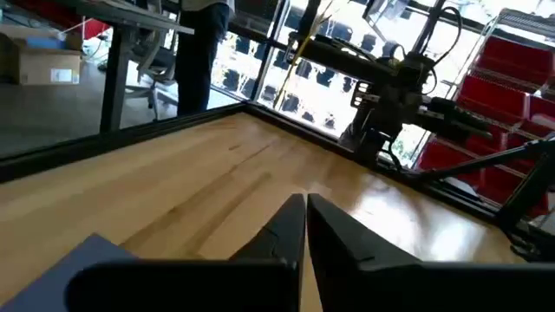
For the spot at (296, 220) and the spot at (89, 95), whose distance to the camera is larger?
spot at (89, 95)
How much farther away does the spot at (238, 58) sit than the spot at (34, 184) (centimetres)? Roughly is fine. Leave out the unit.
197
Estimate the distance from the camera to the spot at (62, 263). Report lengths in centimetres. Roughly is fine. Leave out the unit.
22
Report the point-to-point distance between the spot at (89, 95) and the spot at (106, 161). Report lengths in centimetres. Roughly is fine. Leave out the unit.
249
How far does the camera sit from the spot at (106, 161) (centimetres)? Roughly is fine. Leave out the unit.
37
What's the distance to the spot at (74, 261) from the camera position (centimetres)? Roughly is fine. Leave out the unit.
23
